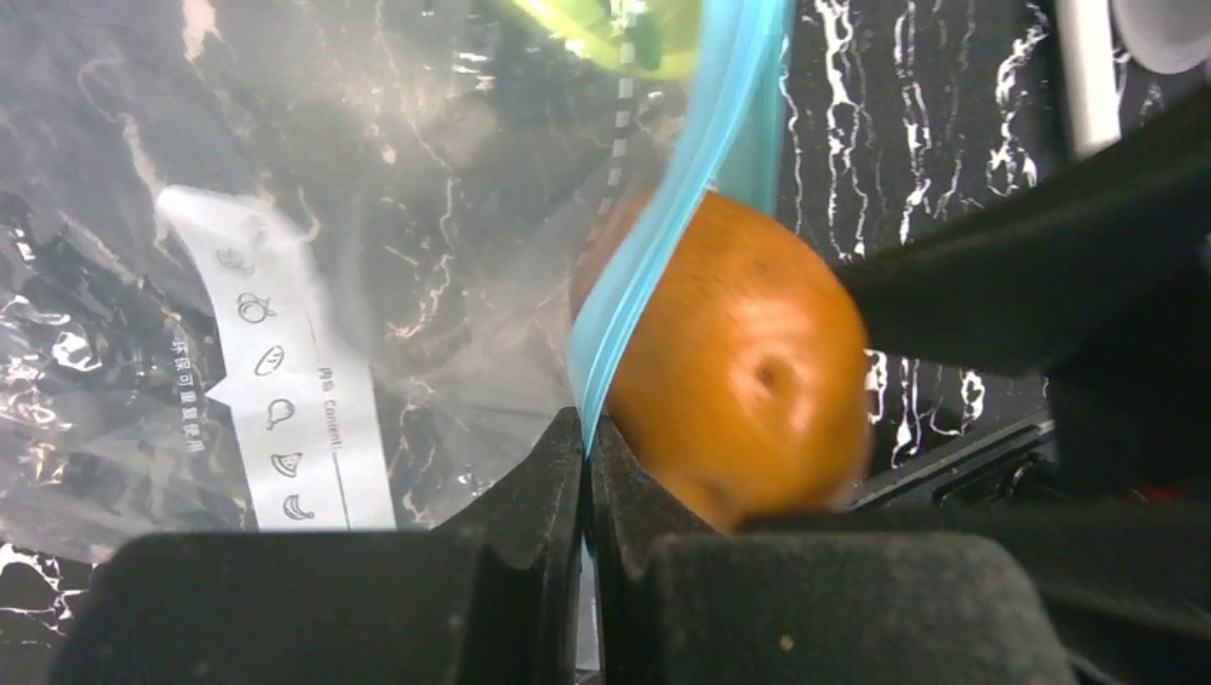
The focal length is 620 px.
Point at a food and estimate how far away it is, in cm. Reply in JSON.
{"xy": [737, 400], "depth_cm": 12.2}
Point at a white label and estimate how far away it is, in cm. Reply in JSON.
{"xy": [296, 391], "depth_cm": 28.4}
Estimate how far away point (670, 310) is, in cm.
12.6
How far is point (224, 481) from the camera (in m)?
0.280
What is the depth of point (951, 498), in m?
0.490
